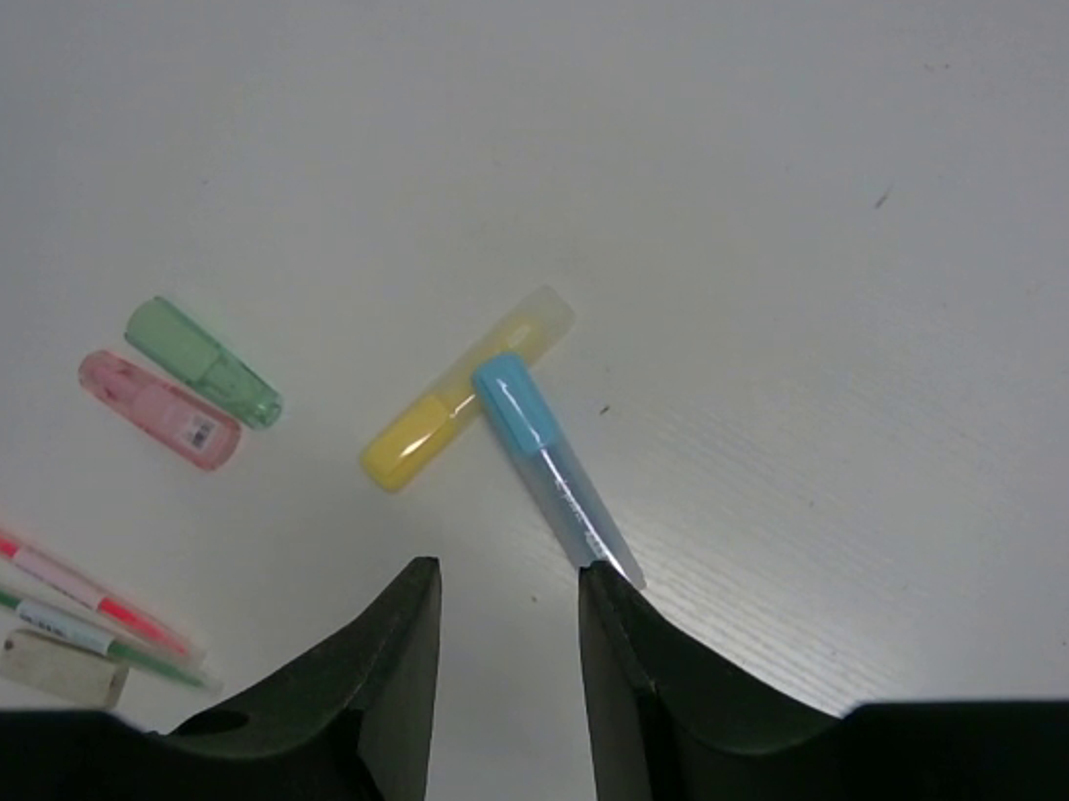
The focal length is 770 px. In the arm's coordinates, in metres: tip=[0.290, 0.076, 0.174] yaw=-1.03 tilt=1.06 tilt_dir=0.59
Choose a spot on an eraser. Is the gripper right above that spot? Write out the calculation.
Eraser: at (71, 673)
Going straight down, the gripper lands at: (549, 604)
Gap right in the image ≈ -0.212 m
Gap up in the image ≈ -0.030 m
Image right, in the arm's axes = (cos(yaw), sin(yaw)) = (cos(-1.03), sin(-1.03)) = (0.515, -0.857)
Image up, in the arm's axes = (-sin(yaw), cos(yaw)) = (0.857, 0.515)
Move = gap right × image right + gap up × image up = -0.212 × (0.515, -0.857) + (-0.030) × (0.857, 0.515) = (-0.135, 0.166) m
Target = tip + move = (0.290, 0.076) + (-0.135, 0.166) = (0.155, 0.242) m
Length of the move = √((-0.135)² + 0.166²) = 0.214 m
Lined up (within 0.02 m)? 0.214 ≥ 0.02, so no
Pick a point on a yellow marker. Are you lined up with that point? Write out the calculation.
Yellow marker: at (532, 329)
Going straight down, the gripper lands at: (549, 604)
Gap right in the image ≈ -0.006 m
Gap up in the image ≈ 0.125 m
Image right, in the arm's axes = (cos(yaw), sin(yaw)) = (cos(-1.03), sin(-1.03)) = (0.515, -0.857)
Image up, in the arm's axes = (-sin(yaw), cos(yaw)) = (0.857, 0.515)
Move = gap right × image right + gap up × image up = -0.006 × (0.515, -0.857) + 0.125 × (0.857, 0.515) = (0.104, 0.070) m
Target = tip + move = (0.290, 0.076) + (0.104, 0.070) = (0.394, 0.146) m
Length of the move = √(0.104² + 0.070²) = 0.125 m
Lined up (within 0.02 m)? 0.125 ≥ 0.02, so no
